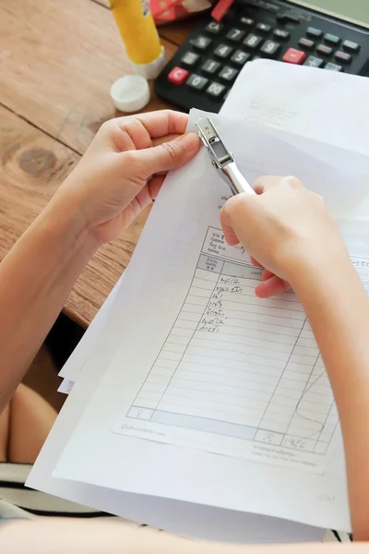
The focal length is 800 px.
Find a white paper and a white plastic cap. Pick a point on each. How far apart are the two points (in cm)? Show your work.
White paper: at (143, 502), depth ≈ 52.3 cm
White plastic cap: at (130, 93), depth ≈ 71.5 cm
Offset across the image ≈ 31.3 cm
Depth offset = 71.5 − 52.3 = 19.2 cm
Straight-line distance = √(offset across the image² + depth offset²) = √(31.3² + 19.2²) = 36.7 cm
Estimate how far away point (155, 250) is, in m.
0.59
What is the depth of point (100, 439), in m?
0.53
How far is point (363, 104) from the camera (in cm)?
62.2
